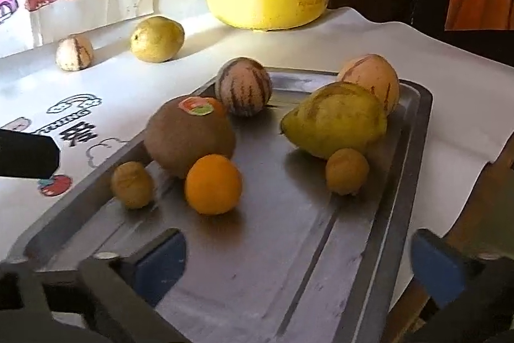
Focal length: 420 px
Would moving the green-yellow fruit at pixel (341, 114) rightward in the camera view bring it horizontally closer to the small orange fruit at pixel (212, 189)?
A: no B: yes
A
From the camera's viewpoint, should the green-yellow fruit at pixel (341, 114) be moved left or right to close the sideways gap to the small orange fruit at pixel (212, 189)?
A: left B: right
A
